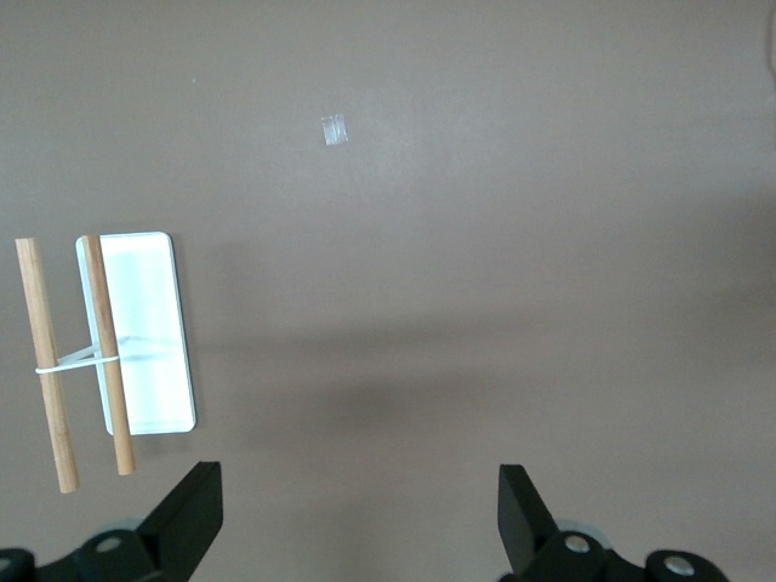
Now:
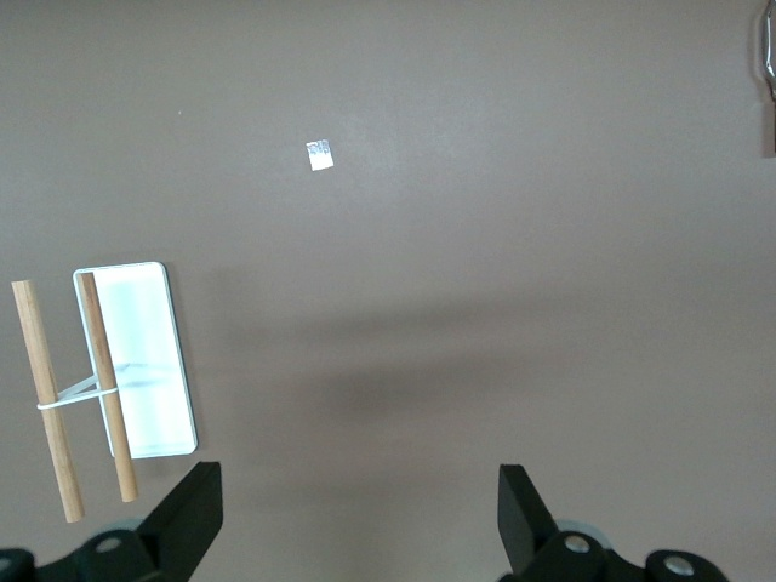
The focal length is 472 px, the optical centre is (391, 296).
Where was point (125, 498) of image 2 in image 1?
[122, 471]
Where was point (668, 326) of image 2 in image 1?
[678, 317]
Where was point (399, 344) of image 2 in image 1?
[406, 326]
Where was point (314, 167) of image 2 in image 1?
[328, 142]
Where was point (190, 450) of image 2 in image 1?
[189, 428]
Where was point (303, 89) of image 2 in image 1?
[320, 62]
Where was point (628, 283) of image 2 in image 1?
[639, 272]
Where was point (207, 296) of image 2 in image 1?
[213, 269]
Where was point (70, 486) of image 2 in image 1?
[66, 455]
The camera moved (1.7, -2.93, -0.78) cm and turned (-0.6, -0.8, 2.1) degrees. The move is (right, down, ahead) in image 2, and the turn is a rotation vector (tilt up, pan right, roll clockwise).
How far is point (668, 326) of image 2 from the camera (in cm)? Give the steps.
In image 1: (678, 317)
Lens distortion: small
Without the rotation = (678, 317) rotated by (0.6, 0.8, -2.1) degrees = (688, 301)
Disparity in y = 301 - 326 = -25 px
Pixels from centre = 301 - 296 = 5 px
Depth = (focal length · move down - pixels from centre · move ahead) / disparity = (472 · (-2.93) - 5 · (-0.78)) / (-25) = (-1382.96 - (-3.9)) / (-25) = -1379.06 / (-25) = 55.2 cm
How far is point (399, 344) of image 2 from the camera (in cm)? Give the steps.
In image 1: (406, 326)
Lens distortion: small
Without the rotation = (406, 326) rotated by (0.6, 0.8, -2.1) degrees = (414, 320)
Disparity in y = 320 - 344 = -24 px
Pixels from centre = 320 - 296 = 24 px
Depth = (focal length · move down - pixels from centre · move ahead) / disparity = (472 · (-2.93) - 24 · (-0.78)) / (-24) = (-1382.96 - (-18.72)) / (-24) = -1364.24 / (-24) = 56.8 cm
